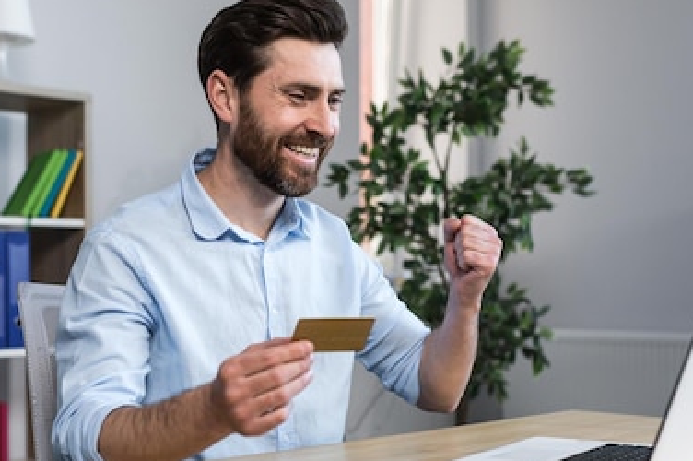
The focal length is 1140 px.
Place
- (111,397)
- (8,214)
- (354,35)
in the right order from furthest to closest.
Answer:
(354,35), (8,214), (111,397)

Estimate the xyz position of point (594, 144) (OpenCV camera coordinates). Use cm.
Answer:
(103, -36, 475)

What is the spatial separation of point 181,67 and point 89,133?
2.54 ft

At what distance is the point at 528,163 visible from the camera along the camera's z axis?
12.8 ft

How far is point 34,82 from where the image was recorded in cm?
340

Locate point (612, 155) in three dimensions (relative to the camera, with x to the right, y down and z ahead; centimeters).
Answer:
(110, -31, 468)

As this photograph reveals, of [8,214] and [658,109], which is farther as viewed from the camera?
[658,109]

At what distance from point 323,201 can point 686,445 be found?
318 cm

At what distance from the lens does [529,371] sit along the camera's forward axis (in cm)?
481

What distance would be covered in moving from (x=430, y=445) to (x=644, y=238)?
3176mm

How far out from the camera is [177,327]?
1.60 m

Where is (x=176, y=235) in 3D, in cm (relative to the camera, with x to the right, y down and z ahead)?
(-25, 1, 166)

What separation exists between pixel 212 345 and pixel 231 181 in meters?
0.27

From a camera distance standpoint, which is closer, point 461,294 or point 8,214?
point 461,294

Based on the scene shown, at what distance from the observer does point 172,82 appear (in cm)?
382

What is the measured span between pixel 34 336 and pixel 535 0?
3.82m

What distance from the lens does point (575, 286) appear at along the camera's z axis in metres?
4.80

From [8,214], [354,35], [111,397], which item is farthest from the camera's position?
[354,35]

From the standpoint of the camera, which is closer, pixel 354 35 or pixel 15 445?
pixel 15 445

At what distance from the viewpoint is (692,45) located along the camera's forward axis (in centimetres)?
445

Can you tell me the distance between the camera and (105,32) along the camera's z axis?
3622 millimetres

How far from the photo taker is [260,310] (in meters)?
1.68

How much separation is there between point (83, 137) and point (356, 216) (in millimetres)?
1151
